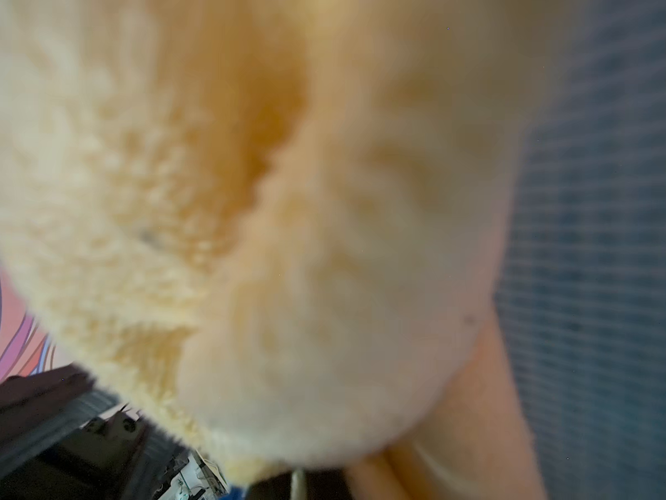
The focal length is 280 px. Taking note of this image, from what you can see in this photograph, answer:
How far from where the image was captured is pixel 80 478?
3.56 inches

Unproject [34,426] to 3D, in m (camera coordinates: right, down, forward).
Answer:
(-0.091, 0.050, 0.077)

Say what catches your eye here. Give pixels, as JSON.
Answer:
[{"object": "cloth", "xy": [264, 216]}]

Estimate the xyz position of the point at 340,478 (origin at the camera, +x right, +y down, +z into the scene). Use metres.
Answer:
(0.001, 0.051, 0.067)

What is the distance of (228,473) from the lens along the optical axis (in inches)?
3.48

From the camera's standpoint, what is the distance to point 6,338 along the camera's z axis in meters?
0.467

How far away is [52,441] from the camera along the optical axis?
8.2 cm

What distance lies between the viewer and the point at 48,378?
0.292 ft

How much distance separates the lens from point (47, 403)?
0.081 m

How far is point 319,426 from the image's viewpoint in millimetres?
80

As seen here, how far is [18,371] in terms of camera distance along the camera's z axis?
19.05 inches
